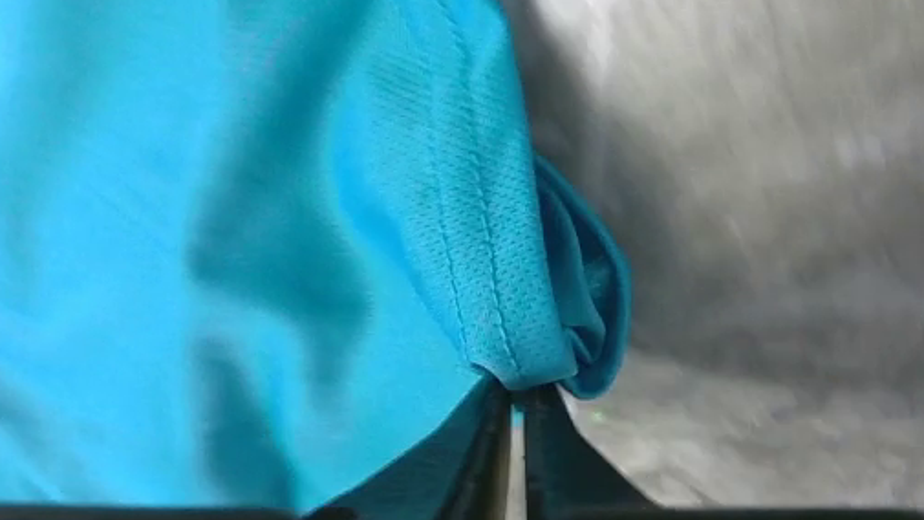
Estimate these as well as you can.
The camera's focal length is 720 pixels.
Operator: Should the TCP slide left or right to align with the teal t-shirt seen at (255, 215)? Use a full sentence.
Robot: Relative to the end effector, the teal t-shirt seen at (255, 215) falls on the left.
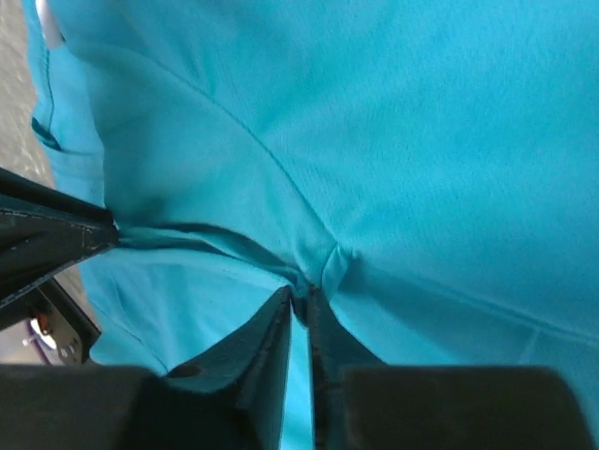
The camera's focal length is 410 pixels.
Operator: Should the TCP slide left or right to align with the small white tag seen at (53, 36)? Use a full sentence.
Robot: Relative to the end effector, the small white tag seen at (53, 36) falls on the left.
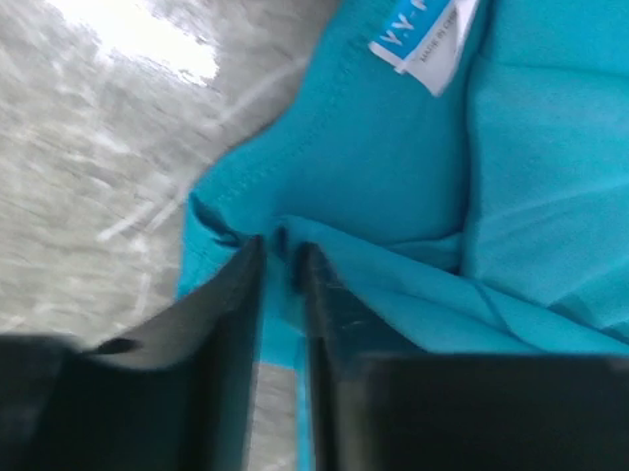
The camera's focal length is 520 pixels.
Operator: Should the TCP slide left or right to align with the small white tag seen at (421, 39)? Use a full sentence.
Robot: Relative to the end effector, the small white tag seen at (421, 39) falls on the right.
